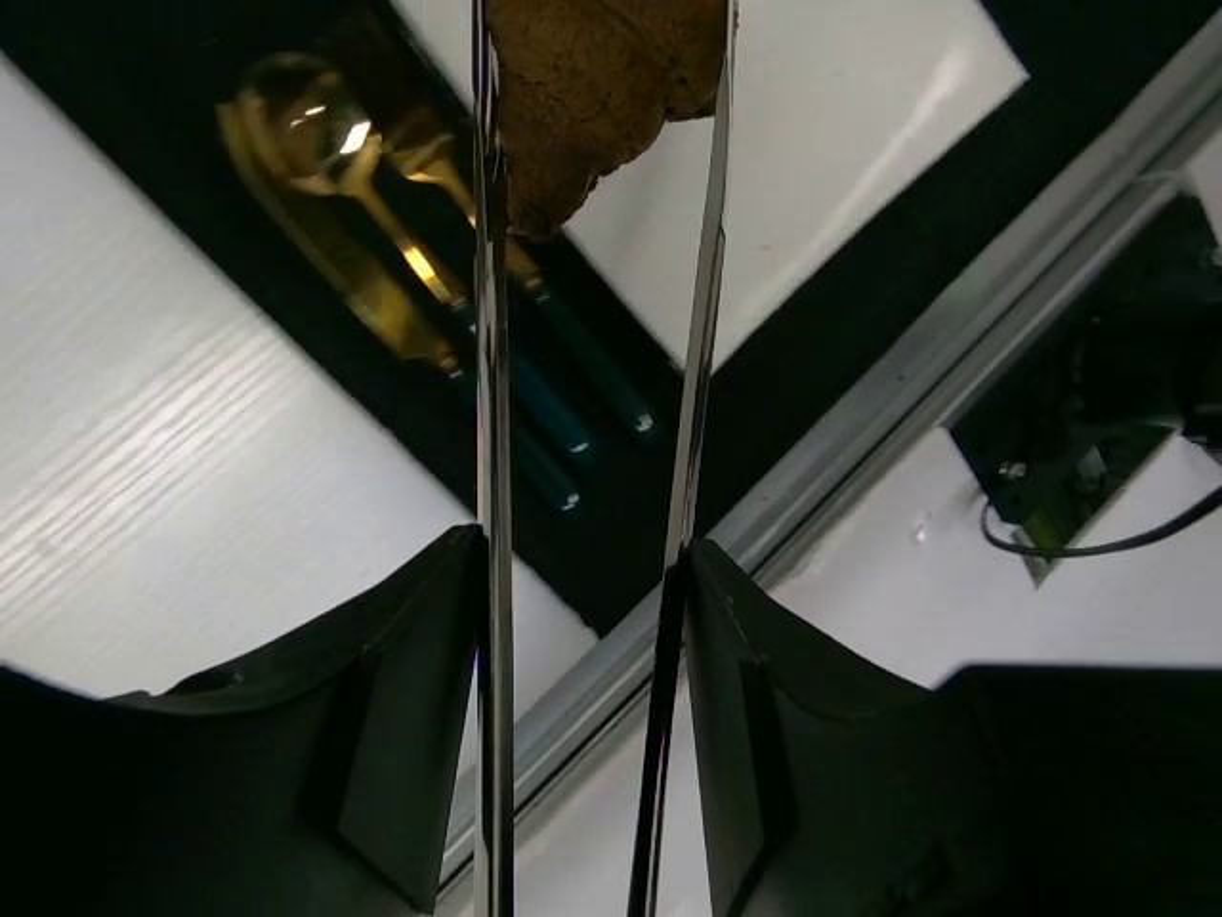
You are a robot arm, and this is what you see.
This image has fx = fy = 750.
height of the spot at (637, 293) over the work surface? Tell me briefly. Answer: Relative to the work surface, the height of the spot at (637, 293) is 1.6 cm.
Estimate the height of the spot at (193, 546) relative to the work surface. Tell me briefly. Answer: Relative to the work surface, the height of the spot at (193, 546) is 0.0 cm.
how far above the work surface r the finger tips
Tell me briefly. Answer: To bring its tips level with the work surface, the hand must descend 16.6 cm.
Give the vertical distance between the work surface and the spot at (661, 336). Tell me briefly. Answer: Relative to the work surface, the height of the spot at (661, 336) is 1.7 cm.
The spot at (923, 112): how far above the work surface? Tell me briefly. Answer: Measured up from the work surface, the spot at (923, 112) is at 1.5 cm.
